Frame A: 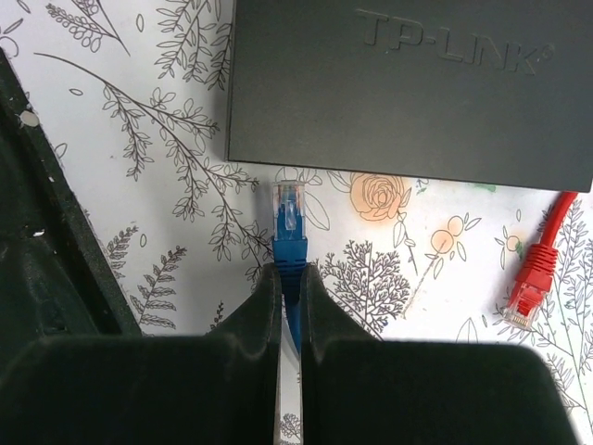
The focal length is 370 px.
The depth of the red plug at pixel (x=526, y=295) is 18 centimetres.
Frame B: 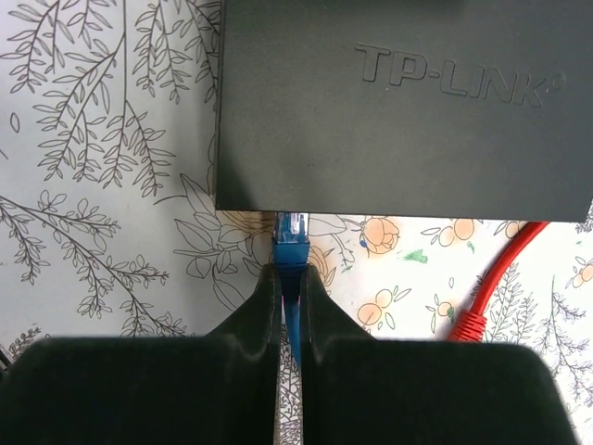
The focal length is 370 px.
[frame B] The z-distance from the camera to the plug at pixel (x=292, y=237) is 13 centimetres.
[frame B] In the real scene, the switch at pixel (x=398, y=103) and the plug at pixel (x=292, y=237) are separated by 6 centimetres, point to point.
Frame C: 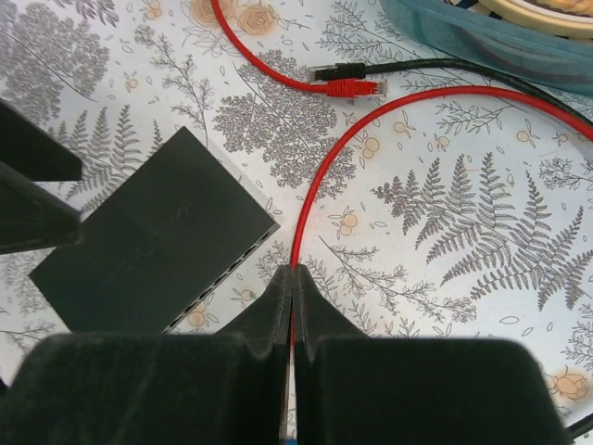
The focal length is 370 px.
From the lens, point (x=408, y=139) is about 27 centimetres away.
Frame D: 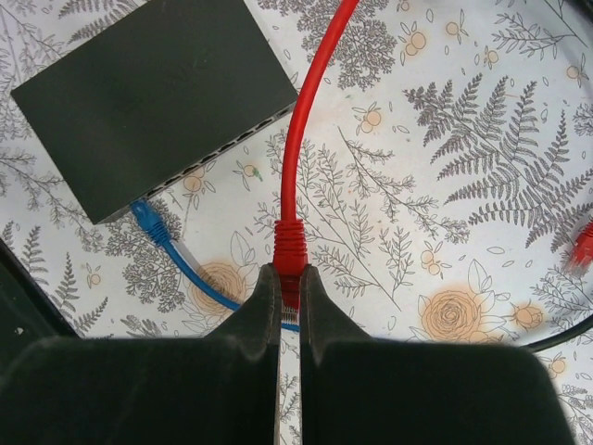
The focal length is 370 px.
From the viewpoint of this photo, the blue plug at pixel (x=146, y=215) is 24 centimetres away.
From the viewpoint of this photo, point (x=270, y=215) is 26 centimetres away.
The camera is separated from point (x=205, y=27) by 22 centimetres.
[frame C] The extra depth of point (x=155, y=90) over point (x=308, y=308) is 20 centimetres.
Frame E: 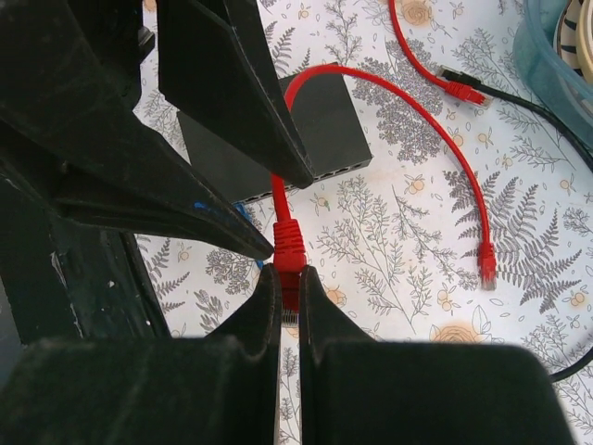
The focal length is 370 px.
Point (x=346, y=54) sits 37 centimetres from the camera.
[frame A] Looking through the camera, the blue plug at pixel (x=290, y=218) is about 13 centimetres away.
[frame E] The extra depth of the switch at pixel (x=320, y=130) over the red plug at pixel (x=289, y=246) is 18 centimetres.
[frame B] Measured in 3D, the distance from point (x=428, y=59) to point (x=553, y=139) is 6 centimetres.
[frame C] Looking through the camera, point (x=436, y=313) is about 25 centimetres away.
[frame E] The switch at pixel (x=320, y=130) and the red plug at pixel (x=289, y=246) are 21 centimetres apart.
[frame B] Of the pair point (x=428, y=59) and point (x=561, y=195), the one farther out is point (x=561, y=195).
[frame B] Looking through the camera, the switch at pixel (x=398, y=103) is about 12 centimetres away.
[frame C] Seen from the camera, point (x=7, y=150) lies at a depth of 18 centimetres.
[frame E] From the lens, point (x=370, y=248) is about 34 centimetres away.
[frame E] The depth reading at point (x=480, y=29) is 37 centimetres.
